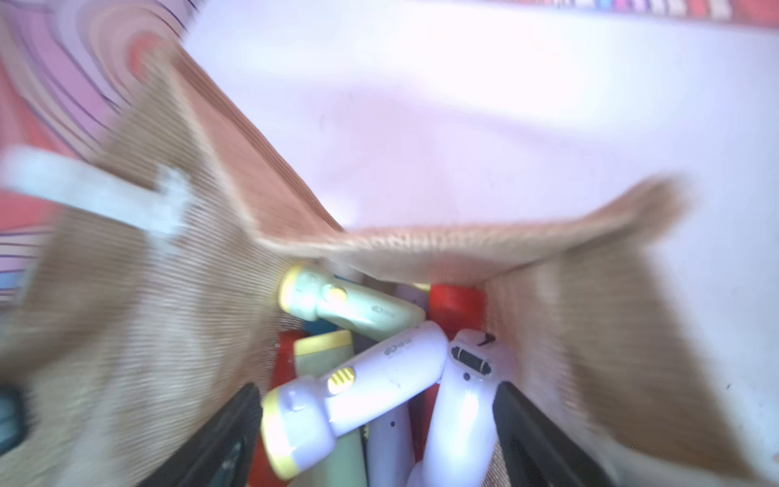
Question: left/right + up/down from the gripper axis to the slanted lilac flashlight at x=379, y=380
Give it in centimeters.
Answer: Left by 0.1cm, down by 6.2cm

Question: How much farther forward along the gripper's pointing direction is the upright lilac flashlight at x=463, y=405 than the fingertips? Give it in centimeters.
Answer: About 3.5cm

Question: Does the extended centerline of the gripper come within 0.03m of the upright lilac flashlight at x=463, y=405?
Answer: No

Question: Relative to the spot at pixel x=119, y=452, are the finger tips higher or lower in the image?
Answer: Higher

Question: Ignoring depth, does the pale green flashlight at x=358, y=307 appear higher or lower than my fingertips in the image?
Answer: Higher

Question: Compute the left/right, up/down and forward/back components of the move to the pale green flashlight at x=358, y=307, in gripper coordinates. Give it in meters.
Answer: Left by 0.018m, down by 0.053m, forward by 0.111m

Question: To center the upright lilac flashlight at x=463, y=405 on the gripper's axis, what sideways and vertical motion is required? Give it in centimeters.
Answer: Right by 4.6cm, down by 5.4cm

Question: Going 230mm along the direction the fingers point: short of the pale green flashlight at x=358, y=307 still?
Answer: No

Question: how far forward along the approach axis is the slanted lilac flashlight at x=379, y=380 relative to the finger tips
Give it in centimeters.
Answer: About 5.7cm

